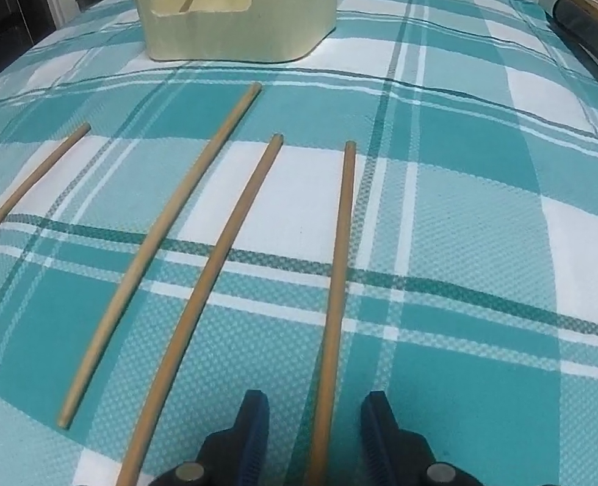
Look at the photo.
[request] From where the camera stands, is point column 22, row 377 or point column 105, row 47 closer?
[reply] point column 22, row 377
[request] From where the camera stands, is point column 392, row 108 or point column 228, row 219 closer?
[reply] point column 228, row 219
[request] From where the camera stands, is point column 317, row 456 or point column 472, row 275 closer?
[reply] point column 317, row 456
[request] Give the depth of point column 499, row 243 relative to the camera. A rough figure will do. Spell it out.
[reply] sixteen centimetres
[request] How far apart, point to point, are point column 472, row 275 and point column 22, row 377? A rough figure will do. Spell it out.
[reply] twenty centimetres
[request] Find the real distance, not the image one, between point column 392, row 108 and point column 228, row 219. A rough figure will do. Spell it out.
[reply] thirteen centimetres
